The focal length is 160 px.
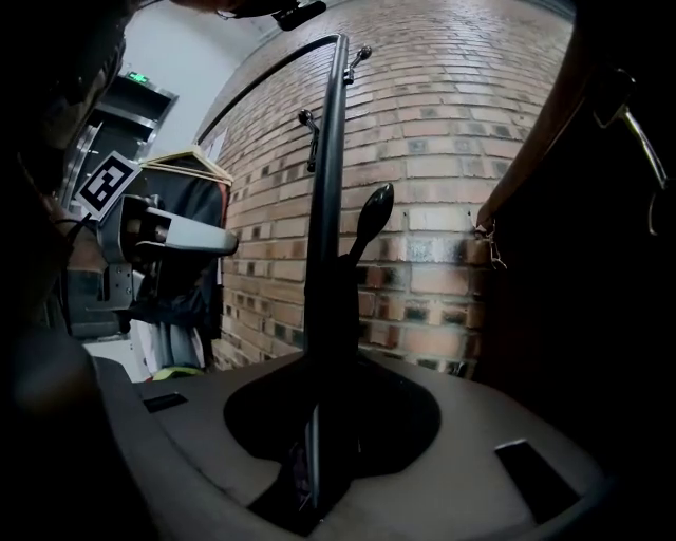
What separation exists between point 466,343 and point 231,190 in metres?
0.982

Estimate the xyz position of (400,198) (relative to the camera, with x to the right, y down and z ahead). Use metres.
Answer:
(0.136, -0.156, 0.319)

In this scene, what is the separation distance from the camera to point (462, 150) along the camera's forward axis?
25.8 cm

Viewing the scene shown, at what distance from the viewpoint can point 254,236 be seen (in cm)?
52.0

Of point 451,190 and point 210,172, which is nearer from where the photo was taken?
point 451,190

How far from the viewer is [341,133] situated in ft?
0.427

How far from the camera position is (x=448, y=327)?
0.890 feet

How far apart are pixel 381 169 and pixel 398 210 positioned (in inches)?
4.54

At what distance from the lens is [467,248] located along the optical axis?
0.860ft

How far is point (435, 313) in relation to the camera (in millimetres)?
284

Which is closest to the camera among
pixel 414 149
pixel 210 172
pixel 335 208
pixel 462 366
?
pixel 335 208

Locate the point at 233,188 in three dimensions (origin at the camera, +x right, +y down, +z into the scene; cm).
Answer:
(-47.8, -37.3, 61.5)

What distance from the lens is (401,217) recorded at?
1.045 ft

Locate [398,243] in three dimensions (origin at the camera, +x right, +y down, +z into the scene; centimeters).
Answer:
(12.6, -5.5, 32.0)

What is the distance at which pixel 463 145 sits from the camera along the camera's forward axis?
25.6 cm

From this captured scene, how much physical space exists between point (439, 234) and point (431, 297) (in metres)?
0.128

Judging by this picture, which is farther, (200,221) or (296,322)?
(200,221)

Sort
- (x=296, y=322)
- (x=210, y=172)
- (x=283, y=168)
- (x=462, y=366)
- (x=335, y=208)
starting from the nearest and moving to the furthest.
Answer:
(x=335, y=208) < (x=462, y=366) < (x=296, y=322) < (x=283, y=168) < (x=210, y=172)

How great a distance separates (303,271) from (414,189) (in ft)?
1.091

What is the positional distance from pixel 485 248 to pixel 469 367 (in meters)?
0.241

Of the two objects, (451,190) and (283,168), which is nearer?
(451,190)

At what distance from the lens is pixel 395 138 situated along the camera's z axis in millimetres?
324

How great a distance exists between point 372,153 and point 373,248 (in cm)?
24.7
